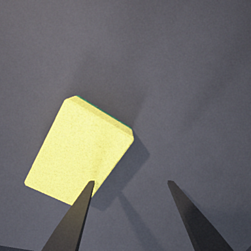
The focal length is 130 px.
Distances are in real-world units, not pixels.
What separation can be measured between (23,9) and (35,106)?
8.4 cm

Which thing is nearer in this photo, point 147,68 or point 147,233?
point 147,68

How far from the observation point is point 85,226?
203 mm

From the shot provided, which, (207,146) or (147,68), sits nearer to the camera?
(147,68)

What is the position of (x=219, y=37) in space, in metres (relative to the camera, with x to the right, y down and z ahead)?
(0.085, -0.080, 0.123)

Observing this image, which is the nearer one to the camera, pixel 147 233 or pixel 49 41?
pixel 49 41

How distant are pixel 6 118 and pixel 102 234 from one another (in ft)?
0.706

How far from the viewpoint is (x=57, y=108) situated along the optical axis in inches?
5.56

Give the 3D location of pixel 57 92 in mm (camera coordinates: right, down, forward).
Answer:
(-71, -34, 136)

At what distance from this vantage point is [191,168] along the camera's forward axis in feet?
0.562

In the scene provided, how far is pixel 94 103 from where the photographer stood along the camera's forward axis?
0.140 m

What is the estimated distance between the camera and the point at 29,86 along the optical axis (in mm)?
133

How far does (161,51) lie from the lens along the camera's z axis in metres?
0.126

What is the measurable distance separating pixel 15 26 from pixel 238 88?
8.65 inches

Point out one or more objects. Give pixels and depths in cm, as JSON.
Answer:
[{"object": "sponge", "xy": [78, 150], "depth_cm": 12.6}]

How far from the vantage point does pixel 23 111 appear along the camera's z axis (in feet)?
0.464

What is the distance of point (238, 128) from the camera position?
0.154 metres

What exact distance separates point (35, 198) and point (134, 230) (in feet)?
0.511
